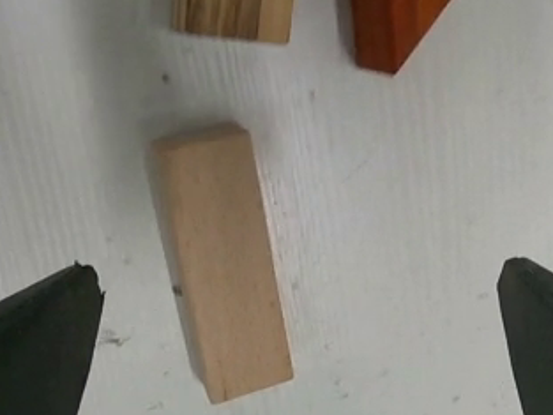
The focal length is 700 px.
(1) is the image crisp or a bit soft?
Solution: A bit soft and grainy
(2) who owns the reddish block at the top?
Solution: Can't tell who owns it from the photo.
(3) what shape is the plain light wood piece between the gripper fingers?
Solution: It's a long rectangular block.
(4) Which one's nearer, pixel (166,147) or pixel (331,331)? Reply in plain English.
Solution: That's pixel (166,147).
